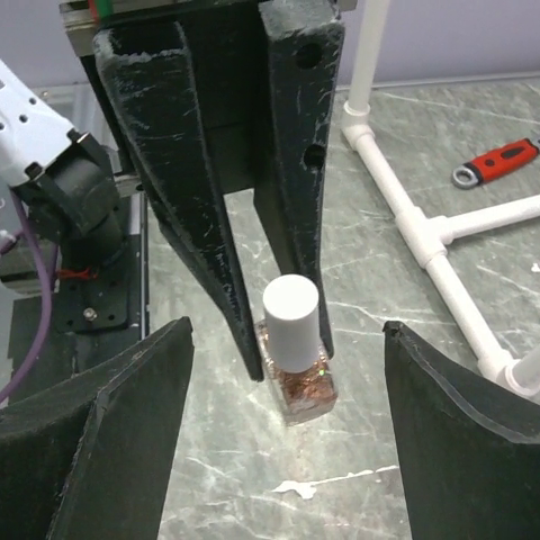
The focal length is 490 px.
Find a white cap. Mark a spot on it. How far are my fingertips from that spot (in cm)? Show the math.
Where the fingertips would meet: pixel (284, 329), depth ≈ 14.9 cm
White cap: pixel (289, 298), depth ≈ 15.3 cm
Ahead = object depth - fingertip depth = 15.3 - 14.9 = 0.4 cm
Right of the fingertips ≈ 0.1 cm
Down from the fingertips ≈ -0.9 cm
Distance = √(ahead² + right² + down²) = √(0.4² + 0.1² + (-0.9)²) = 1.0 cm
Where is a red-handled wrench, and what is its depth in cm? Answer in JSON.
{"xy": [511, 156], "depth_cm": 63.6}
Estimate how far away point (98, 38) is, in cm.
11.6
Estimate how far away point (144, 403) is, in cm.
10.8
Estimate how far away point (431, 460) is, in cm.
9.3
